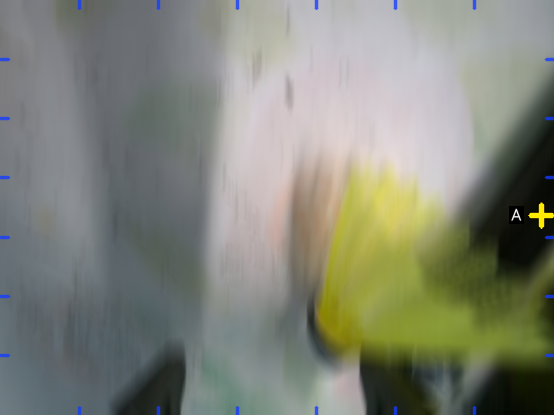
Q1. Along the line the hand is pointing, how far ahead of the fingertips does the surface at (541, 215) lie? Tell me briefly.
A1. 1.8 cm more.

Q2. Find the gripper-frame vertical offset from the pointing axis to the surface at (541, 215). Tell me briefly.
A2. Estimate: 5.0 cm up.

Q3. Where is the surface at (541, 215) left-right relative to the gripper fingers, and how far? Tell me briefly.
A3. Just about 10.2 cm to the right.

